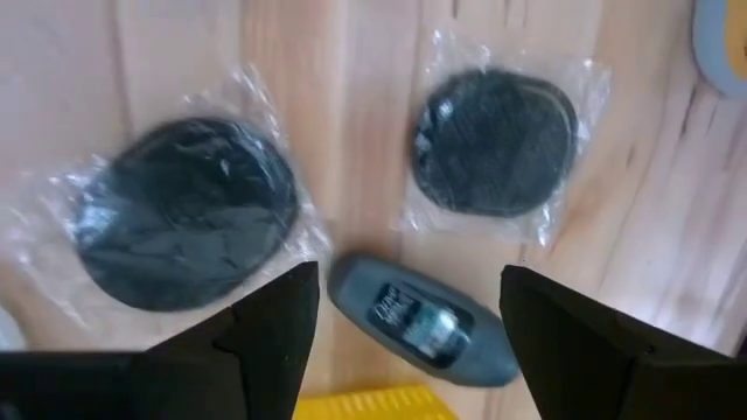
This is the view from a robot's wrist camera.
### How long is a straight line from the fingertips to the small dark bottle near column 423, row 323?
8.7 cm

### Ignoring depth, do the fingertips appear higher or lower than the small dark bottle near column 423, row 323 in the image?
higher

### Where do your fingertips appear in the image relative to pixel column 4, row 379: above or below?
above

